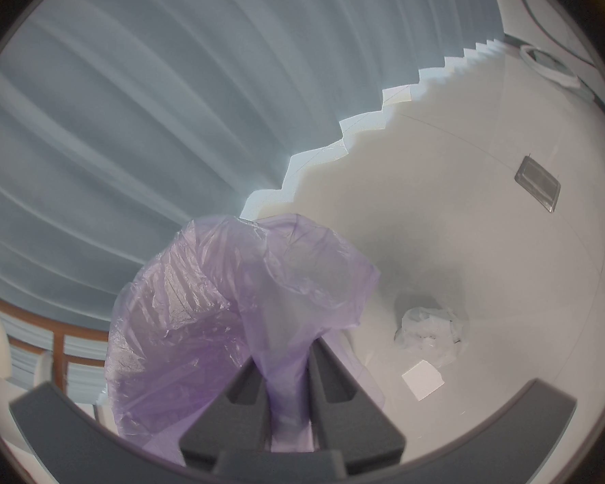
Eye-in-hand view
How far is point column 405, row 218 from point column 369, row 347? [m]
about 0.247 metres

Estimate the real-world distance between point column 174, row 179 and point column 389, row 200. [m]
about 0.475 metres

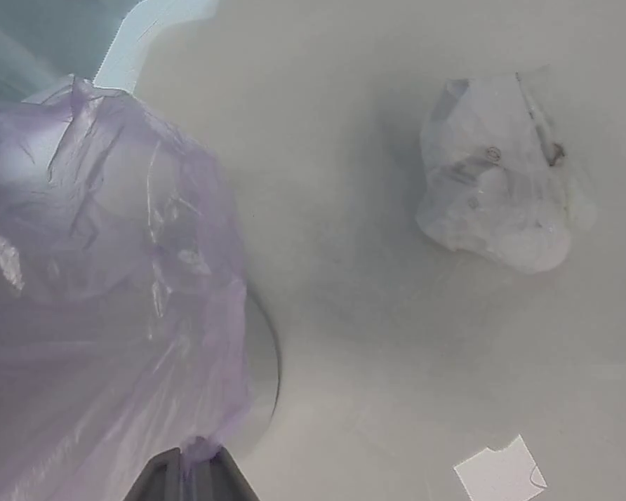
How far is point column 339, row 473 from point column 422, row 119? [m]
about 0.261 metres

Estimate the real-world distance between point column 361, row 28 and point column 495, row 368. [m]
about 0.303 metres

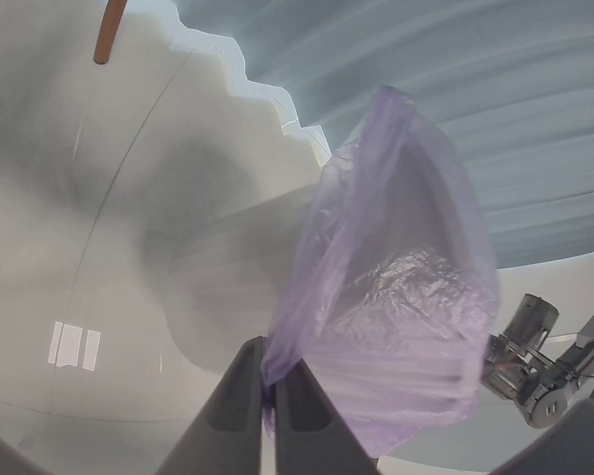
How far is point column 290, row 72 from point column 388, row 40? [m]
about 0.255 metres

Estimate the real-world distance between point column 277, row 107 and point column 161, row 253. [m]
about 0.509 metres

